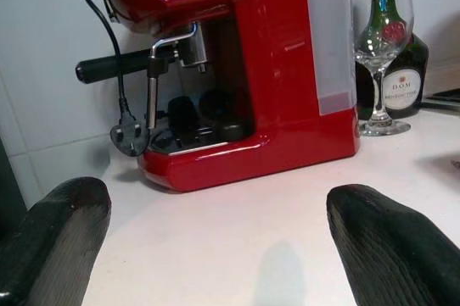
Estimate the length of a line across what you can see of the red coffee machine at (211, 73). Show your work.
Real span ≈ 31.6 cm
Edges: (77, 73), (353, 73)
Span in pixels = 353 − 77 = 276 px
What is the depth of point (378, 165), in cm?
33.9
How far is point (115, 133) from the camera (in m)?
0.406
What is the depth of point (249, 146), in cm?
36.7
